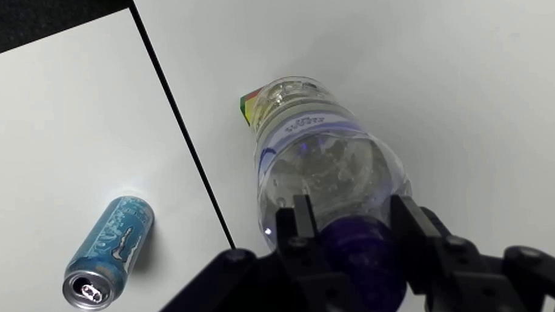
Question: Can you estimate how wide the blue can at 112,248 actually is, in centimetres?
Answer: The blue can at 112,248 is roughly 6.3 cm across.

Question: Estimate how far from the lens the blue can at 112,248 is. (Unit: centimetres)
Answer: From the lens, the blue can at 112,248 is about 46.7 cm away.

